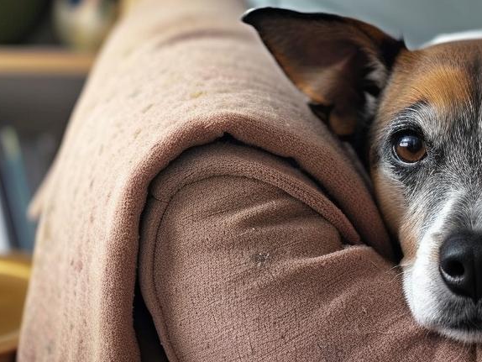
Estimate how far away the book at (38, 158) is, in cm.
216.6
